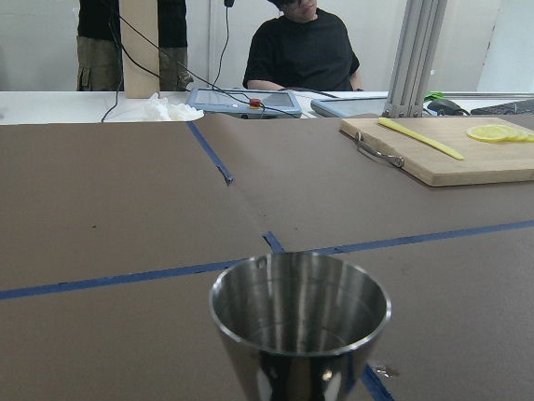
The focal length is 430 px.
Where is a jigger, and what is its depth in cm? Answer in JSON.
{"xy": [301, 318], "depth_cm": 20.1}
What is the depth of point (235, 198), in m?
0.45
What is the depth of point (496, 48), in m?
2.35
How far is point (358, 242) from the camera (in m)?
0.39
